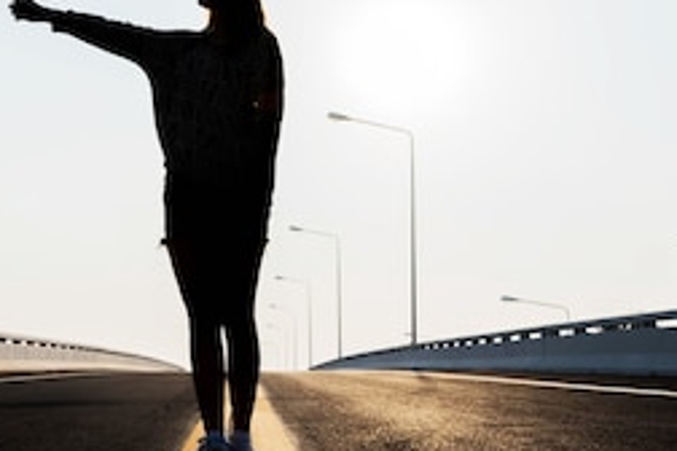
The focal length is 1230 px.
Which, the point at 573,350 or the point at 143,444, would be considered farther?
the point at 573,350

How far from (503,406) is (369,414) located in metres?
1.17

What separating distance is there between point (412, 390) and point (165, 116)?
336 inches

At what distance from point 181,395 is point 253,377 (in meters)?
6.94

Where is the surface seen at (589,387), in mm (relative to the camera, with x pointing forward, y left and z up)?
(12289, -2399, -1554)

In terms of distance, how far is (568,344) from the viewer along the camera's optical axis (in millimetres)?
23777

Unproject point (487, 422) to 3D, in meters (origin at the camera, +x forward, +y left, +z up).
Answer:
(7.70, -0.89, -1.19)

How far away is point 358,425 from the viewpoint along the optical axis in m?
7.77

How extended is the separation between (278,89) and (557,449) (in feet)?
7.16

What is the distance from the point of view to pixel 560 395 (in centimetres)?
1088

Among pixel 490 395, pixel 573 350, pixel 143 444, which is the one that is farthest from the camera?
pixel 573 350

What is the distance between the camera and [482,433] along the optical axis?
6.88 metres

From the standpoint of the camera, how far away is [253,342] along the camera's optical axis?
5.13 meters

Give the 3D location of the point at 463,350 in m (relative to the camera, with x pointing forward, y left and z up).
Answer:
(34.27, -3.35, -3.38)

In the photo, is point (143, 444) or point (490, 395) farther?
point (490, 395)

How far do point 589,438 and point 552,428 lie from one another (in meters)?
0.75

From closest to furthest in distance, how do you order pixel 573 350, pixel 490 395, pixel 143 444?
pixel 143 444 < pixel 490 395 < pixel 573 350

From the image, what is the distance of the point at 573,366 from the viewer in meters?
23.1

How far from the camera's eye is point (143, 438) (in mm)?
6685

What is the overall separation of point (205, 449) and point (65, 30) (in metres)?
1.85

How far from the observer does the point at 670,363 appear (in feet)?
59.0

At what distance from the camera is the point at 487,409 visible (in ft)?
29.9
